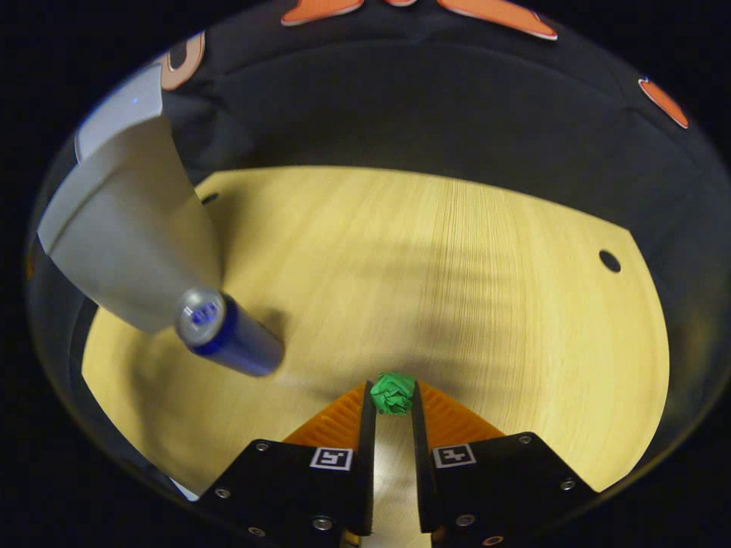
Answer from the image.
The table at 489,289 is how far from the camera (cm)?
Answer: Around 28.6 cm.
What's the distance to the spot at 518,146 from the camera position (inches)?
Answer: 14.2 in, roughly.
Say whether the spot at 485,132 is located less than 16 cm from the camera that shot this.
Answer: no
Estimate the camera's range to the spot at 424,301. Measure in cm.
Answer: Maybe 28.2 cm.
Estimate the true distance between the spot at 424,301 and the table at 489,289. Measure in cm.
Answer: Just about 8.7 cm.
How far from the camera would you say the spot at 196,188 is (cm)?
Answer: About 62.6 cm from the camera.
